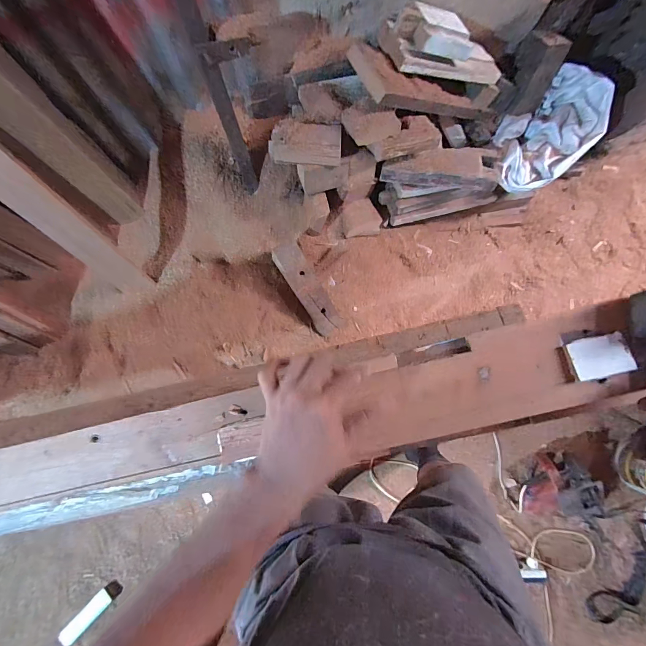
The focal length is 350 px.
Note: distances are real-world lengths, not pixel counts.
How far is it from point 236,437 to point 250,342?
2.130 feet

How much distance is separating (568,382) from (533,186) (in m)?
0.97

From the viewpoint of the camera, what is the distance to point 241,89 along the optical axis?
0.91 m

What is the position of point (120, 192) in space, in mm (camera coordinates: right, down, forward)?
(-604, -390, 1041)

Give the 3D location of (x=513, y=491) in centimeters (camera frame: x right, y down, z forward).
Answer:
(66.2, 58.7, 121.3)

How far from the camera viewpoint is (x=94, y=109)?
866 millimetres

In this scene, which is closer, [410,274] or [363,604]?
[363,604]

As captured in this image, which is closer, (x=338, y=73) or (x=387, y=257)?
(x=338, y=73)

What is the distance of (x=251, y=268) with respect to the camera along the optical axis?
1098 millimetres

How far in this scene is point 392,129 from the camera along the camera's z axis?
2.992ft

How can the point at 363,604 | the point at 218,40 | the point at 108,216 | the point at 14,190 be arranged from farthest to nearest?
the point at 108,216
the point at 14,190
the point at 218,40
the point at 363,604

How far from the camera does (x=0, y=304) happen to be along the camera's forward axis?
1.01m

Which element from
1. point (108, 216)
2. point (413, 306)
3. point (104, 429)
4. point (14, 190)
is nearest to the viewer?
point (104, 429)

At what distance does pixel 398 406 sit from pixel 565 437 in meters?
1.15

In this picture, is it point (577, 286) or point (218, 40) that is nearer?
point (218, 40)

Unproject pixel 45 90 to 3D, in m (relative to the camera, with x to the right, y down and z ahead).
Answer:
(-0.622, -0.520, 0.780)

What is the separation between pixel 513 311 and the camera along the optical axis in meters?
0.51

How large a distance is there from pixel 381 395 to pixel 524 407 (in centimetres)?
16.2

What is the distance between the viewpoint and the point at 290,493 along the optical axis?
31.9cm

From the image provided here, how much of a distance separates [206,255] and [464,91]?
907 millimetres

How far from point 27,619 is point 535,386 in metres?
1.84

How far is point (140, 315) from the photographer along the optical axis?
1.05m

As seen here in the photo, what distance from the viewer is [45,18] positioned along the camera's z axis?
0.68m
